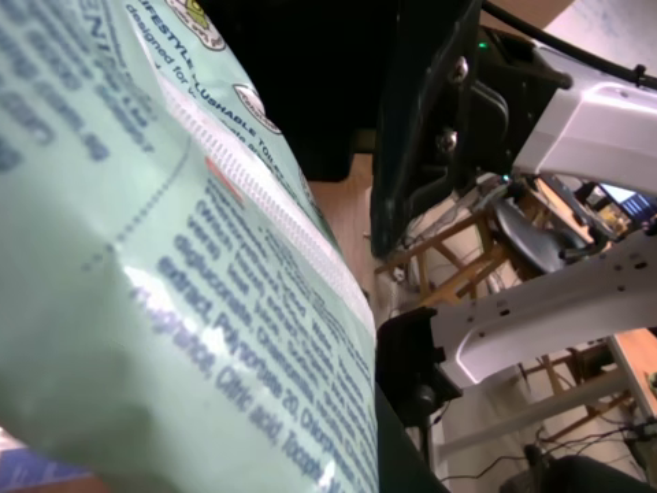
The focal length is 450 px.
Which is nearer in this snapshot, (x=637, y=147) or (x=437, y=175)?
(x=437, y=175)

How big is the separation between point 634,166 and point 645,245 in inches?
4.71

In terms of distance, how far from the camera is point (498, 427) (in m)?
2.08

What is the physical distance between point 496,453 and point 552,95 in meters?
2.46

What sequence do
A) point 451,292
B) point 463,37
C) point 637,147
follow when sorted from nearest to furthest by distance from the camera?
point 463,37
point 637,147
point 451,292

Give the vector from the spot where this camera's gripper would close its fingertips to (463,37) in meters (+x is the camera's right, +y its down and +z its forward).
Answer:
(0.037, -0.088, 0.020)

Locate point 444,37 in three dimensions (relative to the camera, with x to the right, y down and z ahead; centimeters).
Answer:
(2.8, -5.2, 11.0)

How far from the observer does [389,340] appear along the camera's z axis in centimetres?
43.1

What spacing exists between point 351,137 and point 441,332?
0.930 ft

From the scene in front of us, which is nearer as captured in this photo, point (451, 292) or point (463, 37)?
point (463, 37)

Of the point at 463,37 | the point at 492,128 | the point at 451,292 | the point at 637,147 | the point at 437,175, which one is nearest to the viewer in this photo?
the point at 463,37

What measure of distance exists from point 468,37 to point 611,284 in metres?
0.30

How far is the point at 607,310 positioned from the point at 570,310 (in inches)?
1.02

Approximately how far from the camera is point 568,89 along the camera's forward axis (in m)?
0.23

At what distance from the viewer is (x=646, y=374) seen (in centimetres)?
139.9

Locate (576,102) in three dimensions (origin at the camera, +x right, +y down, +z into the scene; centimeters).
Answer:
(12.9, -7.5, 23.1)

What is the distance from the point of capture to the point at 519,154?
24.2cm

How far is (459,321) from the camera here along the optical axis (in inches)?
15.82

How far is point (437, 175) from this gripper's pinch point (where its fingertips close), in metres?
0.08

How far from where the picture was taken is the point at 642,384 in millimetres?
1327

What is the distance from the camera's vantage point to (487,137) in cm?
23.1

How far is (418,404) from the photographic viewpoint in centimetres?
40.8

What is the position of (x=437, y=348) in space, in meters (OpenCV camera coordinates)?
(0.098, 0.092, 0.400)

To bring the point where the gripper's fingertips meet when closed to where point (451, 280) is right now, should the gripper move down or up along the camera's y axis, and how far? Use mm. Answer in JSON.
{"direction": "down", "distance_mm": 146}

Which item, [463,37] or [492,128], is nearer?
[463,37]

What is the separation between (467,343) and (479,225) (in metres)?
2.28
